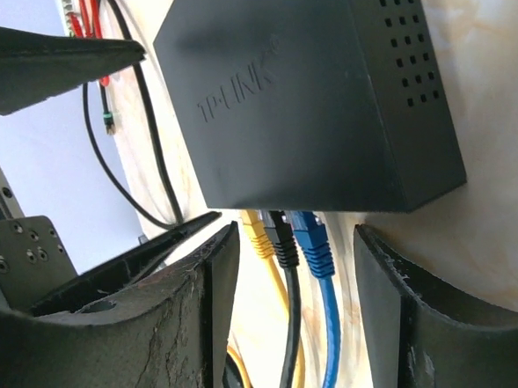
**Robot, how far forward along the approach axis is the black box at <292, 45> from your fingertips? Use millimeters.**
19 millimeters

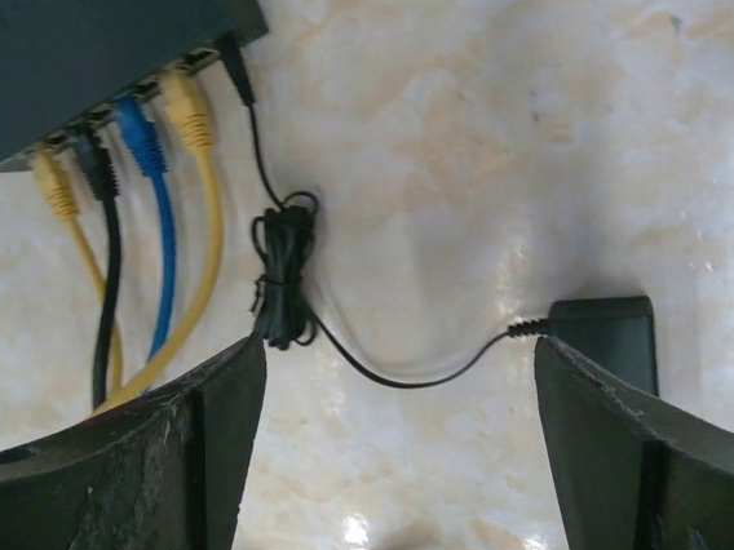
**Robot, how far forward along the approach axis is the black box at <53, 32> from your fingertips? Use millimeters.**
143 millimeters

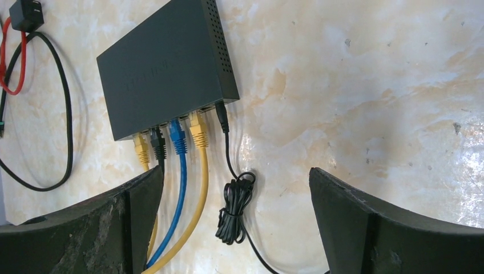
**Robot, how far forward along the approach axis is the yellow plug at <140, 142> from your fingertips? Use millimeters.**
90 millimeters

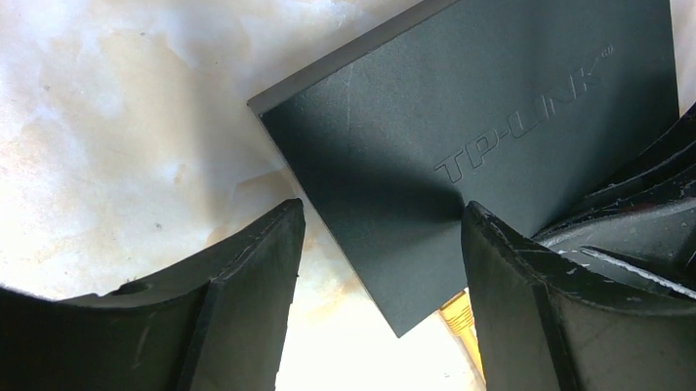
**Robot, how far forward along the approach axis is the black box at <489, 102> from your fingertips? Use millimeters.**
25 millimeters

